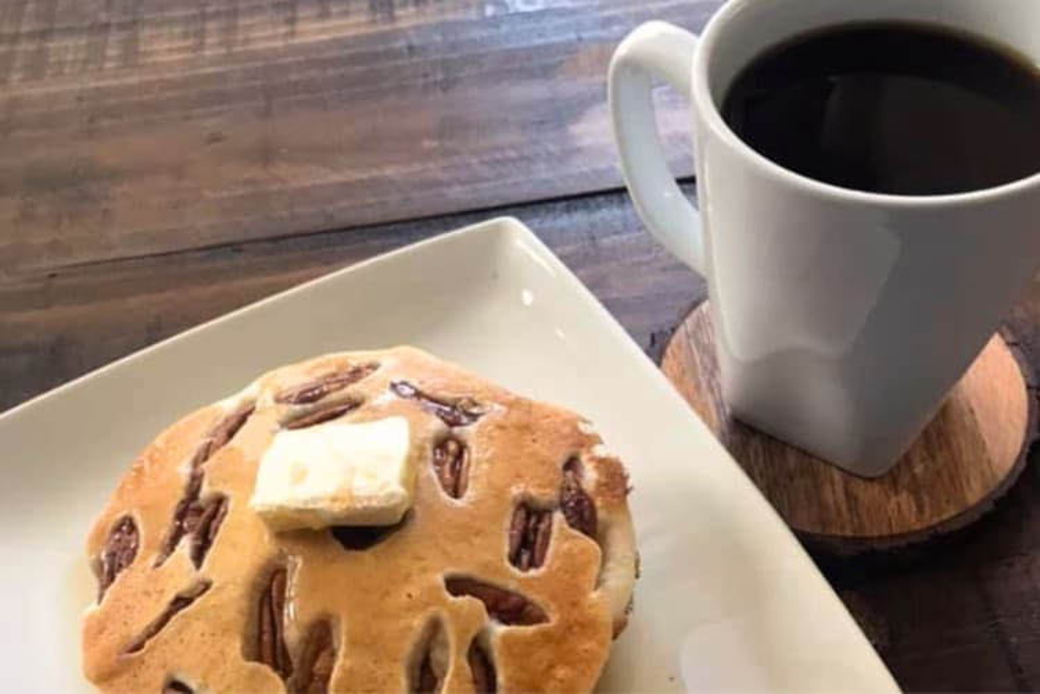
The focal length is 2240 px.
Measure how far the pat of butter at pixel 336,475 and the coffee mug handle at pixel 645,136 are from each other. Answer in a sentence.
The pat of butter at pixel 336,475 and the coffee mug handle at pixel 645,136 sit about 5.2 inches from each other.
Looking at this picture, how long is the pat of butter at pixel 336,475? Answer in a sentence.
The overall length of the pat of butter at pixel 336,475 works out to 1.5 inches.
